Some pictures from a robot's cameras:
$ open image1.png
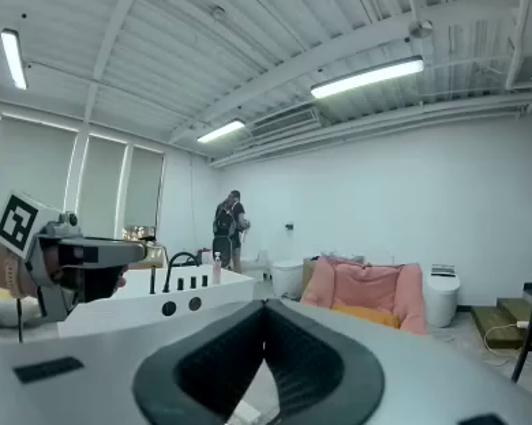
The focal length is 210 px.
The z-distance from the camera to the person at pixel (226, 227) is 3.06m.
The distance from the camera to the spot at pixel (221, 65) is 2.06m.
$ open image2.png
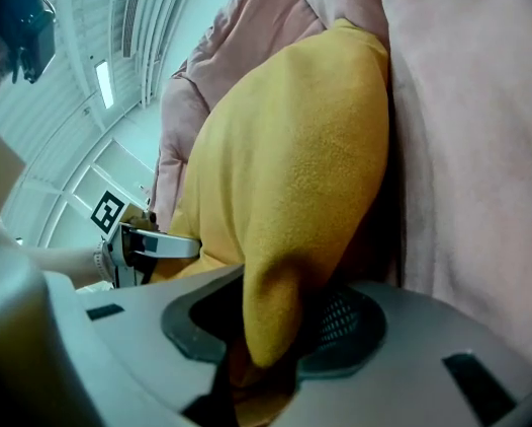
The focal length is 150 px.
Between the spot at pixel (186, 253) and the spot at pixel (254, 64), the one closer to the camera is the spot at pixel (186, 253).
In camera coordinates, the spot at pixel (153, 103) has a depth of 2.88m.
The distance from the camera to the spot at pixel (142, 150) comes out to 3.02m.
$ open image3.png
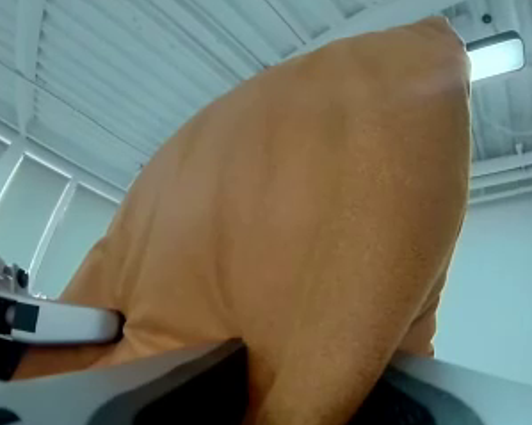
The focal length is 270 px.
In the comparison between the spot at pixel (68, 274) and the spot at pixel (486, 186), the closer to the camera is the spot at pixel (486, 186).
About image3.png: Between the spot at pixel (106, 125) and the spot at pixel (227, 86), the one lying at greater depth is the spot at pixel (106, 125).
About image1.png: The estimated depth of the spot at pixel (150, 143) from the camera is 3.95m.
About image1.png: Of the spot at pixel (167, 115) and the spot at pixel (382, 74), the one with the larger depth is the spot at pixel (167, 115).
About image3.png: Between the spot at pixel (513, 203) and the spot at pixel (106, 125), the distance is 3.95m.
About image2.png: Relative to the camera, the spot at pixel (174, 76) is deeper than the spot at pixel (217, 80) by 0.07m.
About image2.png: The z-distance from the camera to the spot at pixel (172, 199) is 0.33m.
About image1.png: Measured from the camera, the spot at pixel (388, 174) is 2.64m away.
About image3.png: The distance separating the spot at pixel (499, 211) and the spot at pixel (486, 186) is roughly 0.33m.
